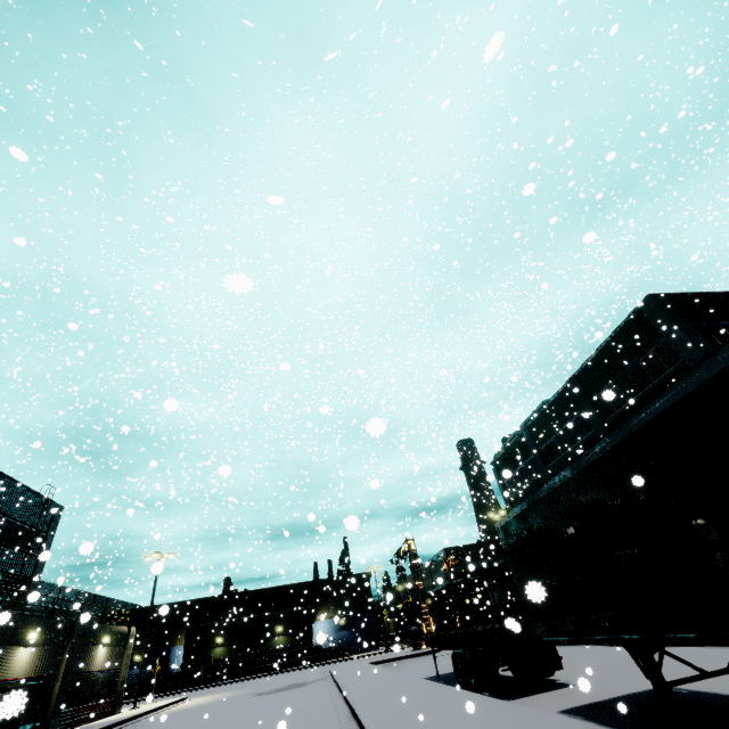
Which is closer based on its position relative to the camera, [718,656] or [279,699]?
[718,656]

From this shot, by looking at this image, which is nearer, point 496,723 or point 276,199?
point 276,199

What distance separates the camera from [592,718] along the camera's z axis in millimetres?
7238

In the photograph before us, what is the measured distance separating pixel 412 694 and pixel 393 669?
756 inches

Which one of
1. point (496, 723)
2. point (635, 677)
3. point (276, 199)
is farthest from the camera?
point (635, 677)

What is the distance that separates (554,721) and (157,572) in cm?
643

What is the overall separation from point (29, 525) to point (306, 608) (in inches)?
1466

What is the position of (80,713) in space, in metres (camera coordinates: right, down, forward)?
(-16.68, 20.49, 21.39)

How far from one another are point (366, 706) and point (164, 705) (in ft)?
81.8

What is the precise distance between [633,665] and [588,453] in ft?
30.6

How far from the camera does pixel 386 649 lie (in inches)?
1800

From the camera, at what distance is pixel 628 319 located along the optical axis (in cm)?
2297

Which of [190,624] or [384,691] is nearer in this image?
[384,691]

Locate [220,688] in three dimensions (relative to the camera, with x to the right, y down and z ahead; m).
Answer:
(-14.73, 33.12, 37.25)

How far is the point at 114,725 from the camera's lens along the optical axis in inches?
737

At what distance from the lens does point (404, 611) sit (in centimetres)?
6359

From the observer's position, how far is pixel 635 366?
22781mm

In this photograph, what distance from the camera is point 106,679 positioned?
24.5 m

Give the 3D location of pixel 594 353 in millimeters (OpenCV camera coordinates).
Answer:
(16116, -760, 25594)

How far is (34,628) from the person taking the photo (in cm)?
1831

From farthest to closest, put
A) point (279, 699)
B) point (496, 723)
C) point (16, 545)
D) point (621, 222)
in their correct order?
1. point (16, 545)
2. point (279, 699)
3. point (621, 222)
4. point (496, 723)

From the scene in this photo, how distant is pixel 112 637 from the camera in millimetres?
25203

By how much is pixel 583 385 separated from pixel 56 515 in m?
44.9
